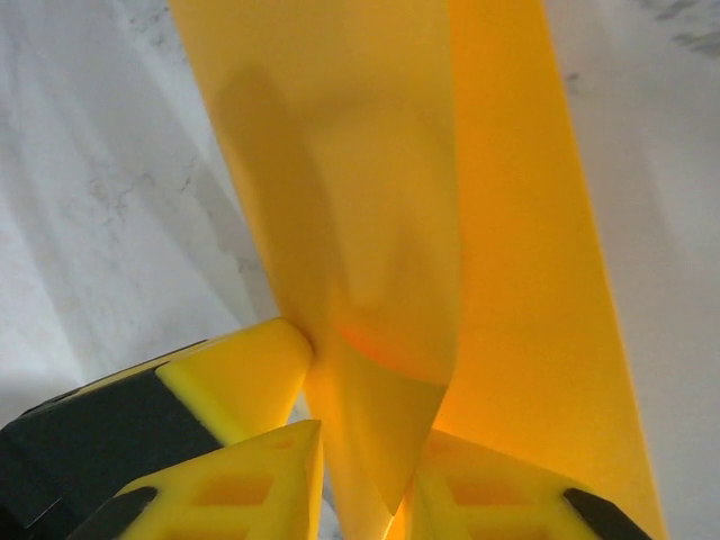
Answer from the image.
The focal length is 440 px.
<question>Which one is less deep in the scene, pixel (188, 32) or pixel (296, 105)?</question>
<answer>pixel (296, 105)</answer>
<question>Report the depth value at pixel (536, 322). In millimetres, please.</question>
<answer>roughly 72 millimetres</answer>
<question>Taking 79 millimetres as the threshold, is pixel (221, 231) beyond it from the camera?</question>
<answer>yes</answer>
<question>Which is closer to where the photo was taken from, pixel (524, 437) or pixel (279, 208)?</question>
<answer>pixel (524, 437)</answer>
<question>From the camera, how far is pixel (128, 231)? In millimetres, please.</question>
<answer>roughly 239 millimetres</answer>
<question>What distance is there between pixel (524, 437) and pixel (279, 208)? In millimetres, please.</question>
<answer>roughly 79 millimetres</answer>
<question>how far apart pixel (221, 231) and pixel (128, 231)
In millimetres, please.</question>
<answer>roughly 117 millimetres</answer>
